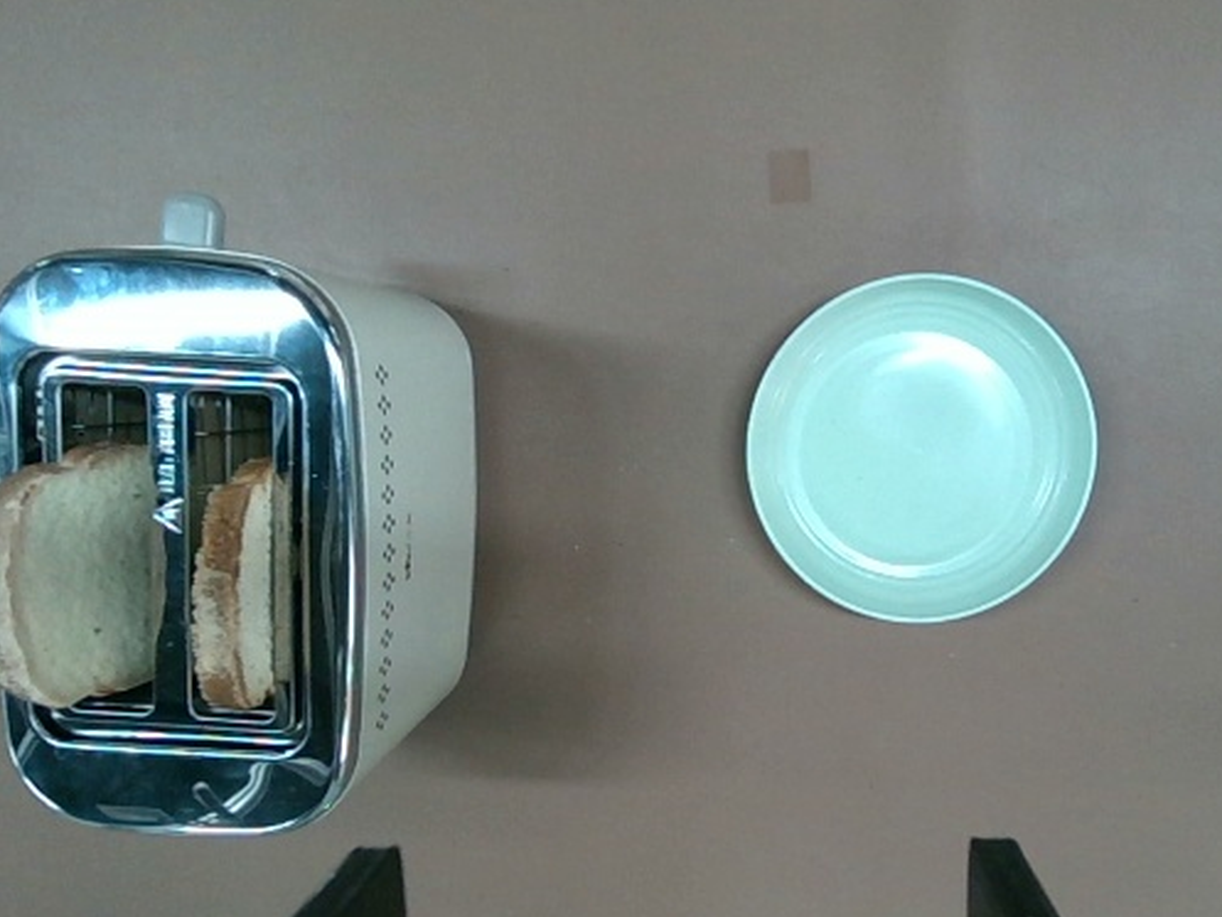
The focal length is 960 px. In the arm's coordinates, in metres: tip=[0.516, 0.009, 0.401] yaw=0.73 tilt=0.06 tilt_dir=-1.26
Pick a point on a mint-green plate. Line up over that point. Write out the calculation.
Mint-green plate: pixel (923, 414)
Going straight down, the gripper lands at: (751, 513)
Offset right in the picture ≈ 0.102 m
Offset up in the picture ≈ 0.057 m
Picture right, in the arm's axes = (cos(yaw), sin(yaw)) = (cos(0.73), sin(0.73)) = (0.745, 0.667)
Picture up, in the arm's axes = (-sin(yaw), cos(yaw)) = (-0.667, 0.745)
Move = offset right · picture right + offset up · picture up = 0.102 · (0.745, 0.667) + 0.057 · (-0.667, 0.745) = (0.038, 0.110) m
Goal = tip + move = (0.516, 0.009) + (0.038, 0.110) = (0.554, 0.119) m
Length of the move = √(0.038² + 0.110²) = 0.116 m
Already lined up (within 0.02 m)? 0.116 ≥ 0.02, so no
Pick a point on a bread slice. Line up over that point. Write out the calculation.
Bread slice: pixel (65, 556)
Going straight down, the gripper lands at: (751, 513)
Offset right in the picture ≈ -0.267 m
Offset up in the picture ≈ 0.018 m (measured parallel to the ground, though from here the point appears below the landing spot)
Picture right, in the arm's axes = (cos(yaw), sin(yaw)) = (cos(0.73), sin(0.73)) = (0.745, 0.667)
Picture up, in the arm's axes = (-sin(yaw), cos(yaw)) = (-0.667, 0.745)
Move = offset right · picture right + offset up · picture up = -0.267 · (0.745, 0.667) + 0.018 · (-0.667, 0.745) = (-0.211, -0.165) m
Goal = tip + move = (0.516, 0.009) + (-0.211, -0.165) = (0.305, -0.156) m
Length of the move = √((-0.211)² + (-0.165)²) = 0.268 m
Already lined up (within 0.02 m)? 0.268 ≥ 0.02, so no
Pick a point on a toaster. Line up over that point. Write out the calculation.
Toaster: pixel (185, 347)
Going straight down, the gripper lands at: (751, 513)
Offset right in the picture ≈ -0.220 m
Offset up in the picture ≈ 0.099 m
Picture right, in the arm's axes = (cos(yaw), sin(yaw)) = (cos(0.73), sin(0.73)) = (0.745, 0.667)
Picture up, in the arm's axes = (-sin(yaw), cos(yaw)) = (-0.667, 0.745)
Move = offset right · picture right + offset up · picture up = -0.220 · (0.745, 0.667) + 0.099 · (-0.667, 0.745) = (-0.230, -0.073) m
Goal = tip + move = (0.516, 0.009) + (-0.230, -0.073) = (0.286, -0.064) m
Length of the move = √((-0.230)² + (-0.073)²) = 0.241 m
Already lined up (within 0.02 m)? 0.241 ≥ 0.02, so no
